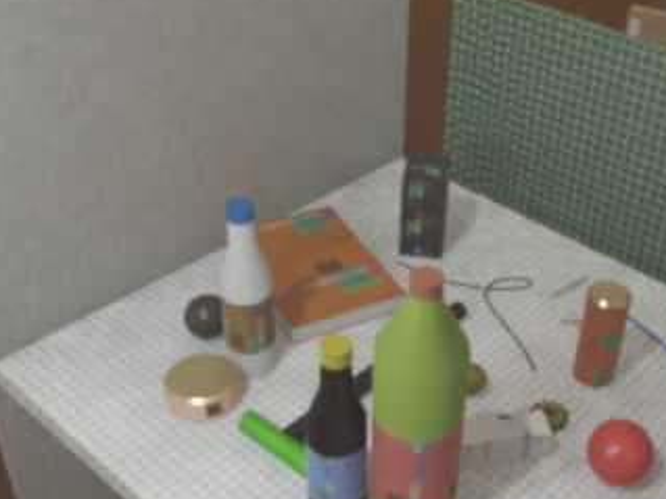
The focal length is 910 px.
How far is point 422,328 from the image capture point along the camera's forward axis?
771 millimetres

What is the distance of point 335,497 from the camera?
0.894 meters

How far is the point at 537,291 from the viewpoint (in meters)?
1.253

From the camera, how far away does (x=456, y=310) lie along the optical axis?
1.183 meters

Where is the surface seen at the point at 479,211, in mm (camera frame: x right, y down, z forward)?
(233, -59, 1422)

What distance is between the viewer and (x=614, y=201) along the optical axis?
1424mm

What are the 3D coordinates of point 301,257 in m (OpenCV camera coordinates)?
(-0.041, 0.012, 1.277)

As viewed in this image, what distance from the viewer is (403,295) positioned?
1211mm

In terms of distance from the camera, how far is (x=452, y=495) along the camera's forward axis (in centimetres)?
89.1

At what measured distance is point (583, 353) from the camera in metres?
1.070

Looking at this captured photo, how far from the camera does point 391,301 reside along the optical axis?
1.207 meters
